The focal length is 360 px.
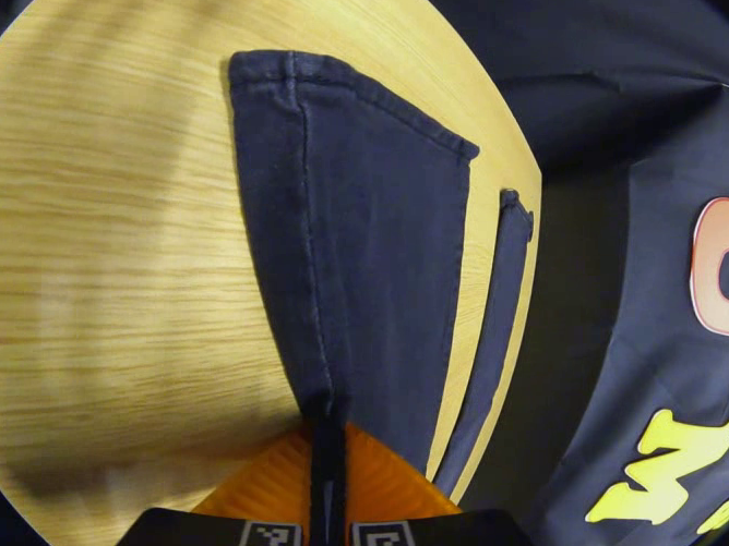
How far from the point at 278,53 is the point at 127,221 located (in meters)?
0.075

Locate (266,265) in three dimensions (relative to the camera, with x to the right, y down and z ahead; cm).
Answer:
(-3.1, -0.3, 10.6)

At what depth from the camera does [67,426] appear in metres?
0.056

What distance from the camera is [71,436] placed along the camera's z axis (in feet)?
0.185

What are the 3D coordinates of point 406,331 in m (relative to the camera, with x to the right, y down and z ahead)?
(0.023, 0.036, 0.181)

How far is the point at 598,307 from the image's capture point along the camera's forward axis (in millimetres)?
499

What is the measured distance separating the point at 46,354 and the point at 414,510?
10.4 centimetres

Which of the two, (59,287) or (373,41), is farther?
(373,41)

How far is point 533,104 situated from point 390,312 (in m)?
0.633

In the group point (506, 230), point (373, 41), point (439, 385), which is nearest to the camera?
point (373, 41)

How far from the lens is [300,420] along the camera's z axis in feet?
0.430

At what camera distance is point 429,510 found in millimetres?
71

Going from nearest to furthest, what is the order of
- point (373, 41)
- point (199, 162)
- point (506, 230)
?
point (199, 162) < point (373, 41) < point (506, 230)

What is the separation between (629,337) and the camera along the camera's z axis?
18.05 inches

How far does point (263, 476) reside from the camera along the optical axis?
0.280ft

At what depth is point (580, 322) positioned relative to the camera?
523 mm

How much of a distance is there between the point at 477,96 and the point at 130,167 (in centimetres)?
28.0

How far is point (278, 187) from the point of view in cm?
10.1

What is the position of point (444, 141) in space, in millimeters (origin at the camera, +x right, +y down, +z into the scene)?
(49, -89, 189)

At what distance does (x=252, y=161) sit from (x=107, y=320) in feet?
0.214

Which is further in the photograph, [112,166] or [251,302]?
[251,302]

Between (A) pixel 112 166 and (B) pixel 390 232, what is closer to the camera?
(A) pixel 112 166

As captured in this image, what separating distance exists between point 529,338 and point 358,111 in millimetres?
605
